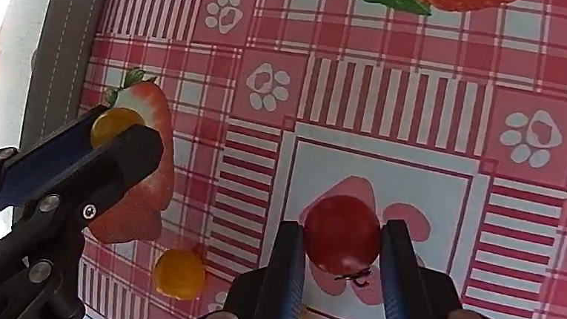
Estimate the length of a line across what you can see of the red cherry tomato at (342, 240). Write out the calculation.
Actual span: about 2.1 cm
Edges: (342, 195), (342, 276)
Span in the image = 276 - 195 = 81 px
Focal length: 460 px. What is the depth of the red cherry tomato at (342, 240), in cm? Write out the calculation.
Distance = focal length * actual span / span in the image = 460 * 2.1 / 81 = 11.9 cm
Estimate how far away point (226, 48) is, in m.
0.18
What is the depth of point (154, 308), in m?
0.19
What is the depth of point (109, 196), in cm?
12.9
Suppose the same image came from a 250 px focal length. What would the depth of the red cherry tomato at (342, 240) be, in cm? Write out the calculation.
Distance = focal length * actual span / span in the image = 250 * 2.1 / 81 = 6.5 cm
